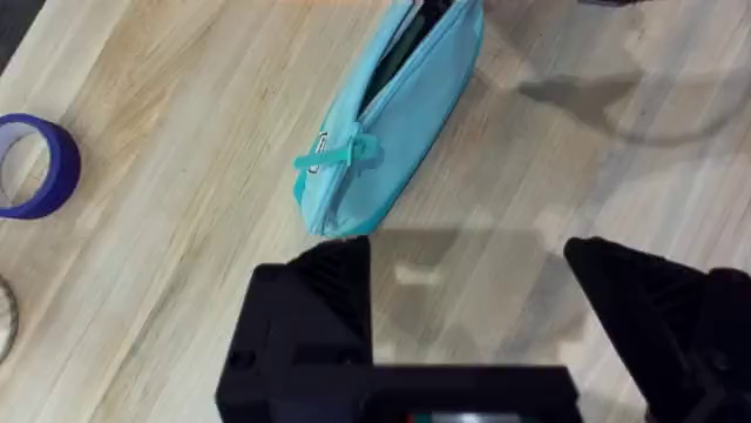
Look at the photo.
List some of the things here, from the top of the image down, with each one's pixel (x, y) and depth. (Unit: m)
1. light blue pencil case: [411, 75]; 0.277 m
2. blue tape roll: [62, 176]; 0.387 m

